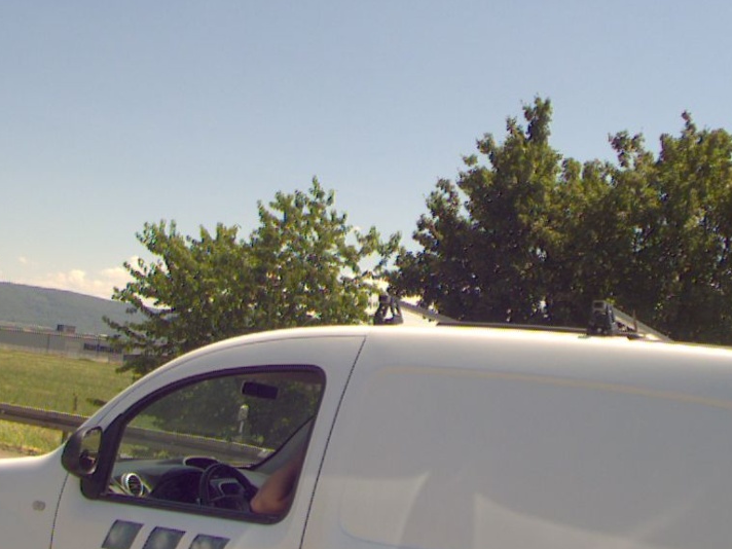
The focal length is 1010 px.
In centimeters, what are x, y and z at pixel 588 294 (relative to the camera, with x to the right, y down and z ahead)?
(390, 36, 1803)

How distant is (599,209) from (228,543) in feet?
49.7

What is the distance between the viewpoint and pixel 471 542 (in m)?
3.13

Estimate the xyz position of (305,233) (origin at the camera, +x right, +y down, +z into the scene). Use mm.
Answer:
(-1273, -787, 21254)

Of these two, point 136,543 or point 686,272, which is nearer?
point 136,543

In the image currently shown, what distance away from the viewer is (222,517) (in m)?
3.42

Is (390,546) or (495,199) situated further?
(495,199)

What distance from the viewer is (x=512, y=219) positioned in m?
19.5

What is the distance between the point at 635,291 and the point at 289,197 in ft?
25.1

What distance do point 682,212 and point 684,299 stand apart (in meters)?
1.52

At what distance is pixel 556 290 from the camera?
1796 centimetres

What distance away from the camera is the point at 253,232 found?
21.6 meters

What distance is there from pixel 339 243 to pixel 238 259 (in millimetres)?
2653

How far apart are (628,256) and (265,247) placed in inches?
292

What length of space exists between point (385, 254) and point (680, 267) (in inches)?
239

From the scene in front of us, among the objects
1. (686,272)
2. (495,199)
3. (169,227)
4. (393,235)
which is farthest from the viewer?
(169,227)

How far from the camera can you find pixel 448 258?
1999cm

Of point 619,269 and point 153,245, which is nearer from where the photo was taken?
point 619,269

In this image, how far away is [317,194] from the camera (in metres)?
20.7

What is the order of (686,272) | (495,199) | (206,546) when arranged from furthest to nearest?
(495,199) → (686,272) → (206,546)

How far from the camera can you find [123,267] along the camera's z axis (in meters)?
22.6

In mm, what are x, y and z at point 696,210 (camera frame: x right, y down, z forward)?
(5212, -943, 16502)

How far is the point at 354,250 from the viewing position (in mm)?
20621
